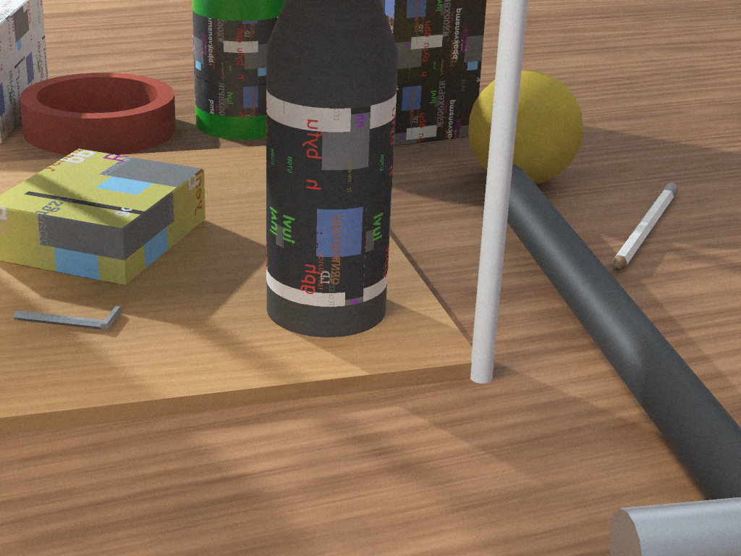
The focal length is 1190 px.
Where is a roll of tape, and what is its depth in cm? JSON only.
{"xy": [98, 127], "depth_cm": 71.6}
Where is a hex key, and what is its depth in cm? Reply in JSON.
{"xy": [69, 319], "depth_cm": 51.3}
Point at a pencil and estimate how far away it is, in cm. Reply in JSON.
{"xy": [645, 226], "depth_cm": 63.7}
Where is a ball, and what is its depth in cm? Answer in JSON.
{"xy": [536, 127], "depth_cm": 66.4}
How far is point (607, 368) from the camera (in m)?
0.52
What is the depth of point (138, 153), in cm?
73.1
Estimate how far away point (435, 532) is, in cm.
40.9
